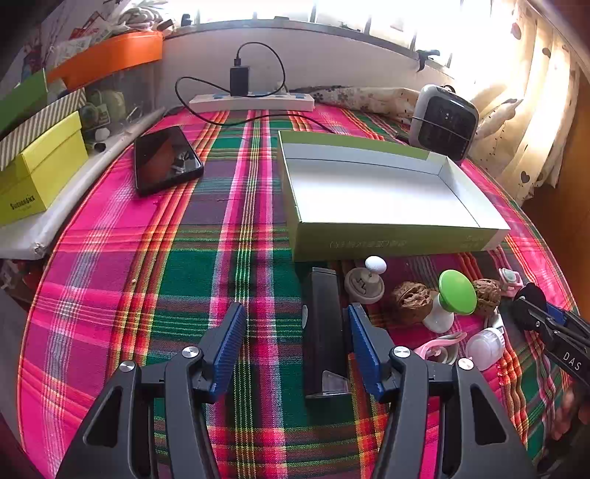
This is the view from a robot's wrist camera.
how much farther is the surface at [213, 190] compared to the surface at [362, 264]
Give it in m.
about 0.038 meters
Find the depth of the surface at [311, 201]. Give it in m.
about 0.195 meters
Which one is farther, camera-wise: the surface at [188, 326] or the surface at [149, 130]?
the surface at [149, 130]
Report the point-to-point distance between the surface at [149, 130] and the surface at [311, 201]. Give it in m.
about 0.344 meters
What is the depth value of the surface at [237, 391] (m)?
about 0.097 meters
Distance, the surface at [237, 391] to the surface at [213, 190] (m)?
about 0.168 meters
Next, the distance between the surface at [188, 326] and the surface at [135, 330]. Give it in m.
about 0.038 meters
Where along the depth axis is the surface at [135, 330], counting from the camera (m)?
about 0.107 meters
